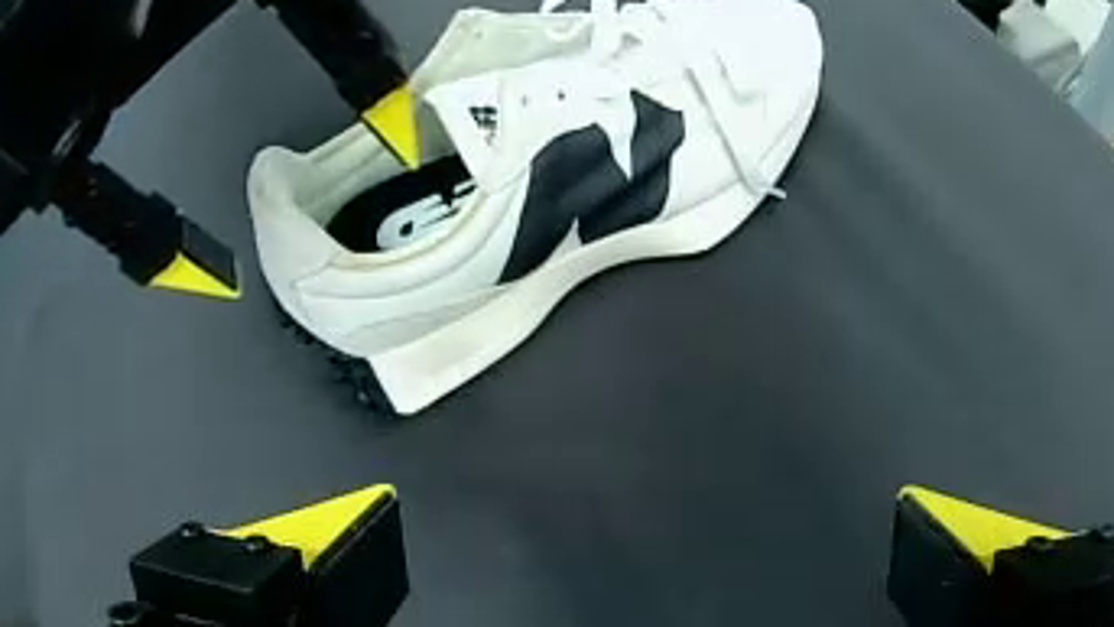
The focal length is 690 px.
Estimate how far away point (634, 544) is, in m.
0.248
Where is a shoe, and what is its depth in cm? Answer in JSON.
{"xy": [615, 134], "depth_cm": 26.6}
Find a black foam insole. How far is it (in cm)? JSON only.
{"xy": [355, 225], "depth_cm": 26.6}
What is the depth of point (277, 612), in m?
0.063
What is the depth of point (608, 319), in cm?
30.3
